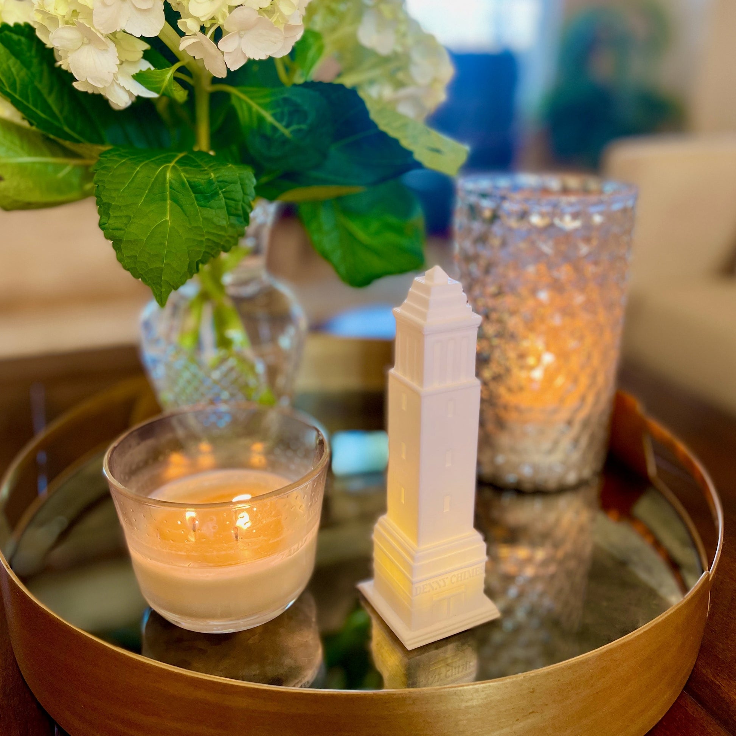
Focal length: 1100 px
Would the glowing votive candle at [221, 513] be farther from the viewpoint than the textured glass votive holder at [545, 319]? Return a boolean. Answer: false
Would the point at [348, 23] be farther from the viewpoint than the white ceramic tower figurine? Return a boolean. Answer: true
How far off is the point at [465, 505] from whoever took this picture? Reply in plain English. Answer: It's roughly 44.3 centimetres from the lens.
